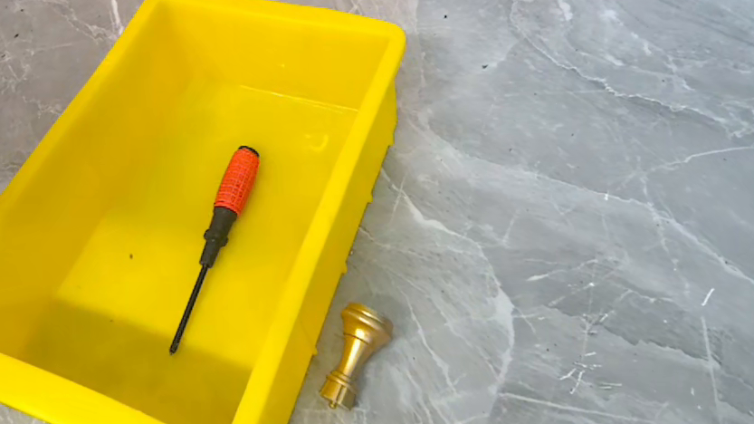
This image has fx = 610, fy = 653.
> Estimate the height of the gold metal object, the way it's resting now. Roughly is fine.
approx. 3 centimetres
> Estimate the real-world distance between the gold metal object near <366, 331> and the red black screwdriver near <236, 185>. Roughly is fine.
approx. 12 centimetres
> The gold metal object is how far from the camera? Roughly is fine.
approx. 31 centimetres
